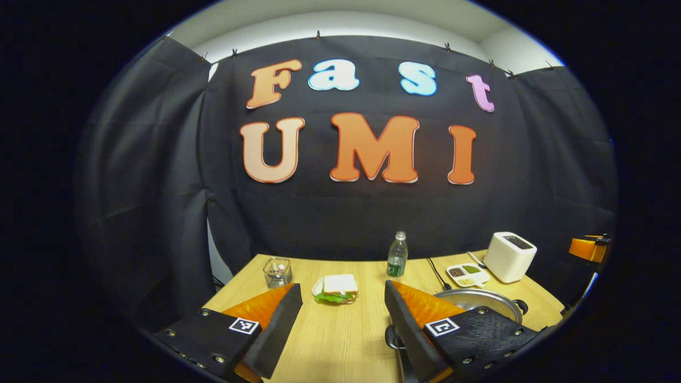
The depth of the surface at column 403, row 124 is 64.5 cm.
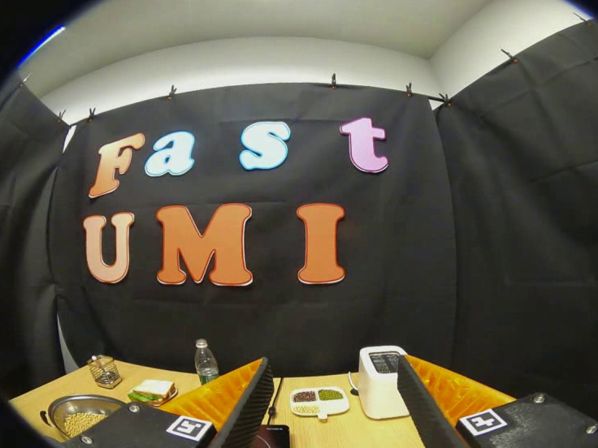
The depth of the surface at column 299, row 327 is 86.7 cm.
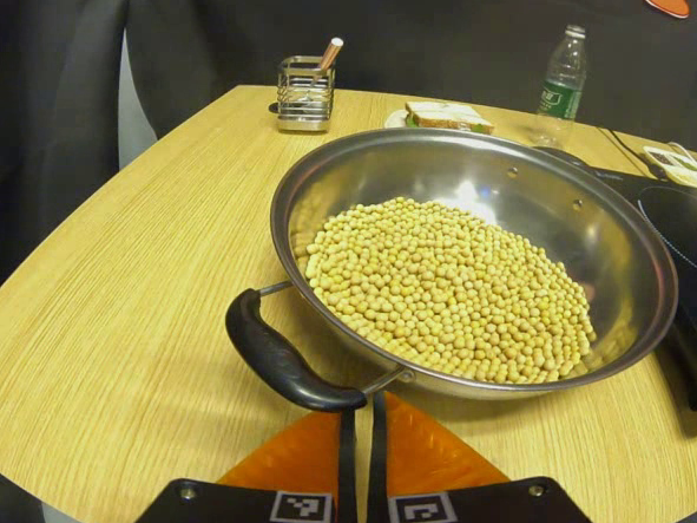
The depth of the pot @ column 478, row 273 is 26.1 cm.
